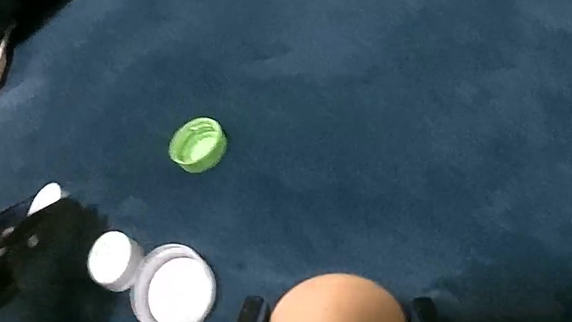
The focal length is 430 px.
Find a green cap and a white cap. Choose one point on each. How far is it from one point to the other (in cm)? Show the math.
Green cap: pixel (196, 147), depth ~ 21.6 cm
White cap: pixel (115, 257), depth ~ 19.6 cm
Difference in the image plane ~ 6.9 cm
Depth difference = 21.6 - 19.6 = 2.0 cm
Total distance = sqrt(difference in the image plane**2 + depth difference**2) = sqrt(6.9**2 + 2.0**2) = 7.2 cm
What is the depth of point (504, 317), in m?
0.146
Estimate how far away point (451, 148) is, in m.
0.183
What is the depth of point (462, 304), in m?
0.153
